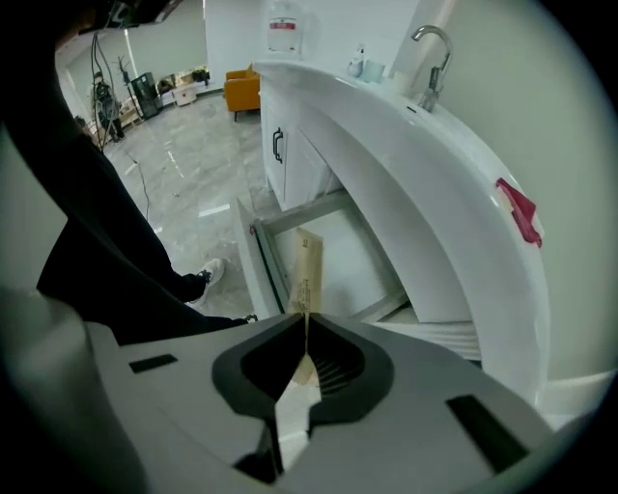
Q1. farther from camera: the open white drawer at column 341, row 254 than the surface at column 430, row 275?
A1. yes

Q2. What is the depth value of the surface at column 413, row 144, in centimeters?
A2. approximately 8.3cm

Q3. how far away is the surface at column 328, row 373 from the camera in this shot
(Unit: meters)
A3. approximately 0.073m

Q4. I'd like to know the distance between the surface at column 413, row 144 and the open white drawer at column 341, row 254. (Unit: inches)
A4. approximately 9.6in

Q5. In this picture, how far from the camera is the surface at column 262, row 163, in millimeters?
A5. approximately 1149mm

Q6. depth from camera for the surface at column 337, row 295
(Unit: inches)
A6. approximately 11.2in

